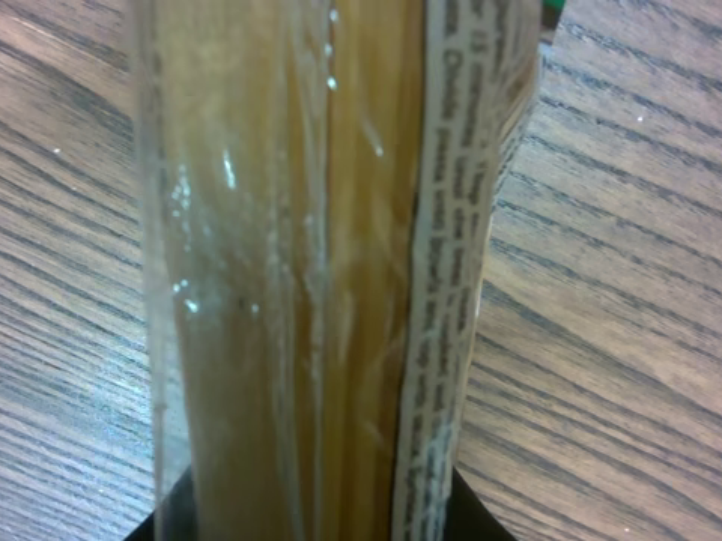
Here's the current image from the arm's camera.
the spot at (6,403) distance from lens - 4.4 inches
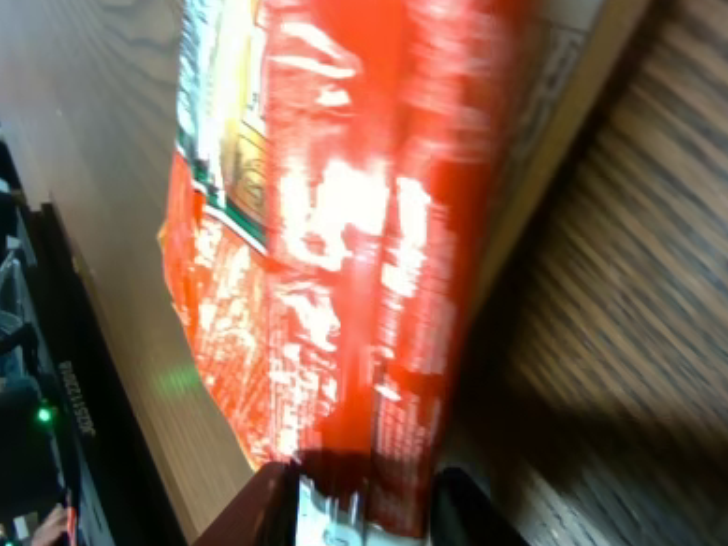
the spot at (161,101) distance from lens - 8.0 inches
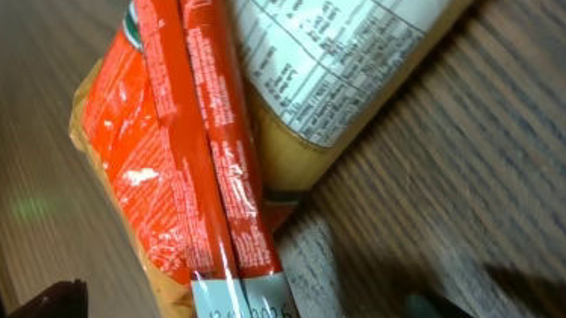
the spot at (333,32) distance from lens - 3.9 inches
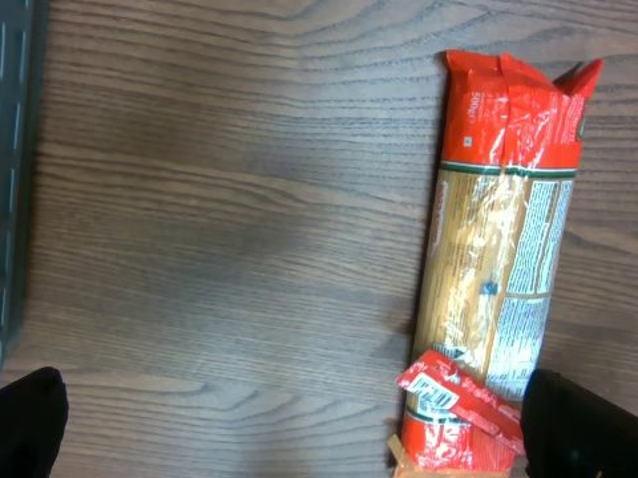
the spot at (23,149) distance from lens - 9.7 inches
